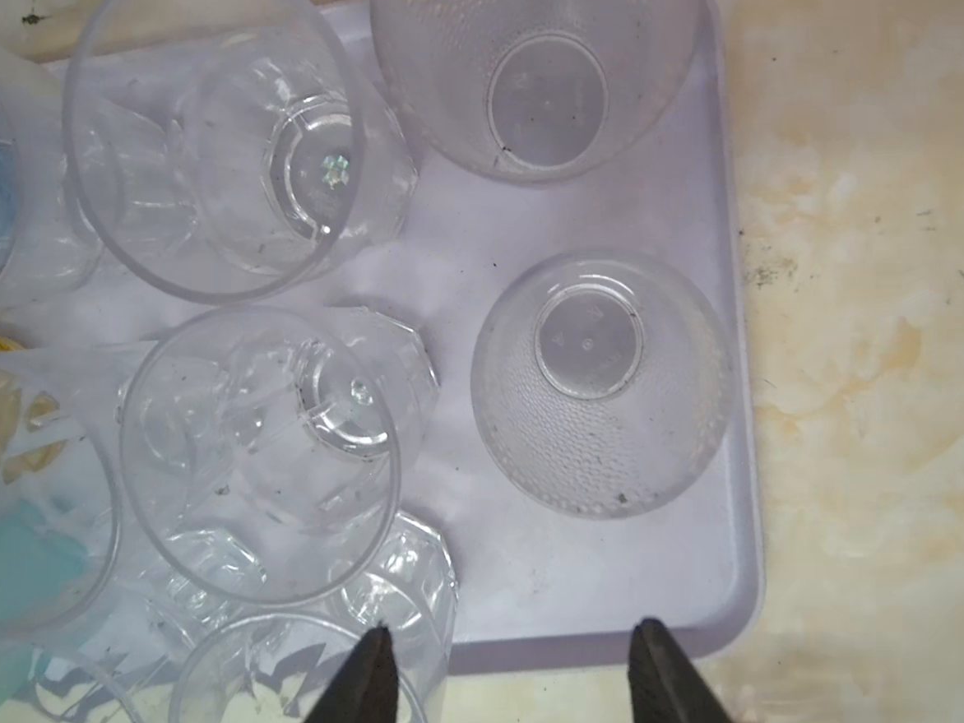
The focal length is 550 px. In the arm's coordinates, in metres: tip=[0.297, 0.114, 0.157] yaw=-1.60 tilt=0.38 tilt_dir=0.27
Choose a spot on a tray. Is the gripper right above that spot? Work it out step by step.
Tray: pixel (558, 579)
Spot straight below the gripper: (546, 425)
Error right in the picture ≈ 0.006 m
Error up in the picture ≈ -0.067 m
Picture right, in the arm's axes = (cos(yaw), sin(yaw)) = (cos(-1.60), sin(-1.60)) = (-0.029, -1.000)
Picture up, in the arm's axes = (-sin(yaw), cos(yaw)) = (1.000, -0.029)
Move = error right × picture right + error up × picture up = 0.006 × (-0.029, -1.000) + (-0.067) × (1.000, -0.029) = (-0.067, -0.004) m
Goal = tip + move = (0.297, 0.114) + (-0.067, -0.004) = (0.230, 0.110) m
Length of the move = √((-0.067)² + (-0.004)²) = 0.067 m
Lined up (within 0.02 m)? 0.067 ≥ 0.02, so no
